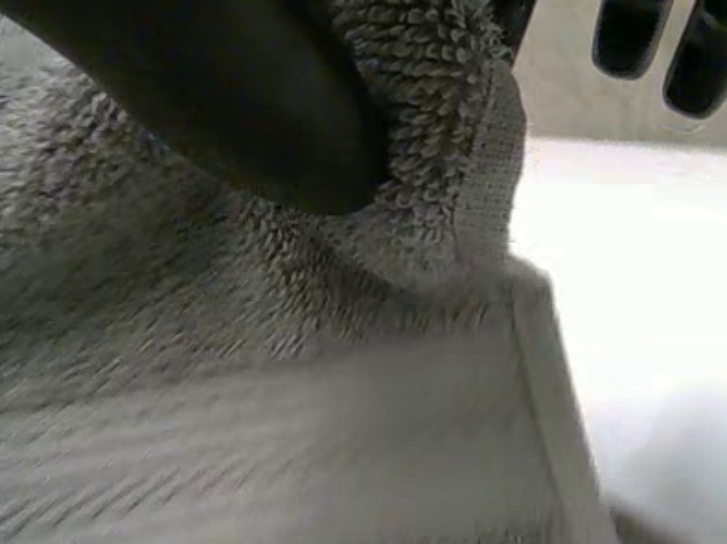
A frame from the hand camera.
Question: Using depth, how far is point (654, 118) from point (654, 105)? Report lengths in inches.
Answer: ~0.5 inches

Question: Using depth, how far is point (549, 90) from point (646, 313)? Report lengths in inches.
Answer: ~13.7 inches

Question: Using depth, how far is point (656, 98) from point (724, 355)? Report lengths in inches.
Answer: ~13.3 inches

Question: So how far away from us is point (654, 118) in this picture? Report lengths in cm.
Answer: It's 65.1 centimetres away.

